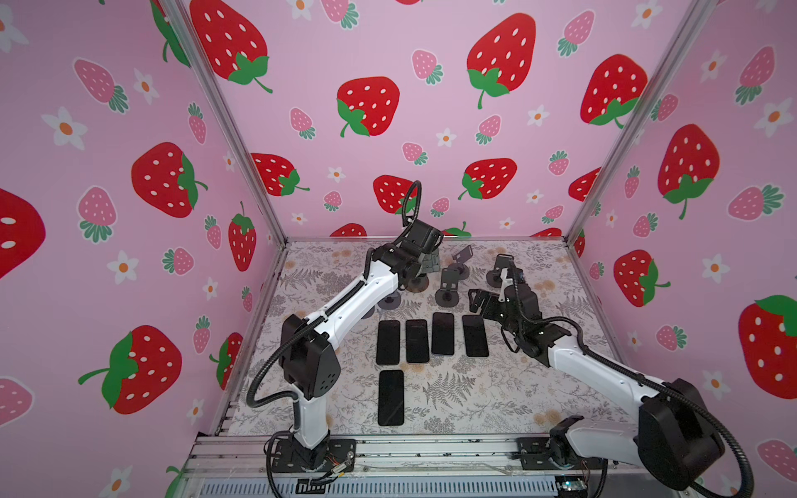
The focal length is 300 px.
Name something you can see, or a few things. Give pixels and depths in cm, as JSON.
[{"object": "pink-edged black phone", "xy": [416, 339], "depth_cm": 95.2}, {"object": "silver-edged black phone", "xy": [476, 343], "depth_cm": 93.7}, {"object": "blue-edged black phone", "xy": [443, 322], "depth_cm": 100.1}, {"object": "grey folding stand", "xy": [461, 256], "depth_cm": 108.0}]
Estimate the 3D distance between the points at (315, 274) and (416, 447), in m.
0.667
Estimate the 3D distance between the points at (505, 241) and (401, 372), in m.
0.677
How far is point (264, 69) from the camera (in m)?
0.805
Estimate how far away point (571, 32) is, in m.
0.750
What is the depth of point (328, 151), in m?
0.984
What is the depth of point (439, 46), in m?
0.775
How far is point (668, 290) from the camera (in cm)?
79.6
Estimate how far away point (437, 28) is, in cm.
74.2
